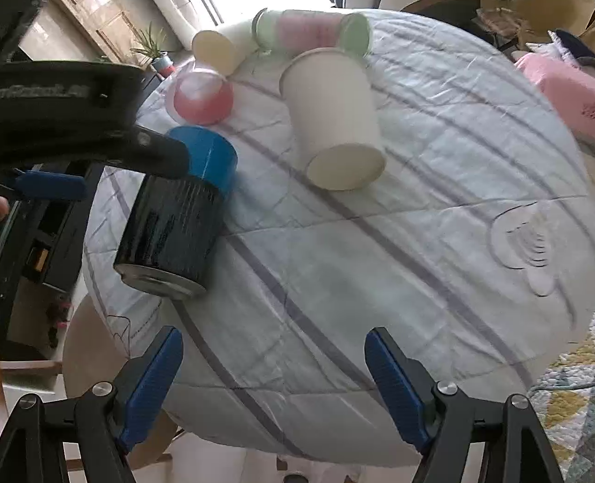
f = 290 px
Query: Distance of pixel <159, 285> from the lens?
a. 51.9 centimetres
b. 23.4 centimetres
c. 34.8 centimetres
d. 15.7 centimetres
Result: d
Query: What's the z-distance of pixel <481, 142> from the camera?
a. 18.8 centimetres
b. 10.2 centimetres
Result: a
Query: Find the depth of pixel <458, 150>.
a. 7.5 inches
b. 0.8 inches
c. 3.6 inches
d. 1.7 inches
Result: a
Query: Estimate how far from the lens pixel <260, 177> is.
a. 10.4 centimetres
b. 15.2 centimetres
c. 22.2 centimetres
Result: c
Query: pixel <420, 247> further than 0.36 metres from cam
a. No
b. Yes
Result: a
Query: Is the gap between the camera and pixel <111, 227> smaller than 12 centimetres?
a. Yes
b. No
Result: b
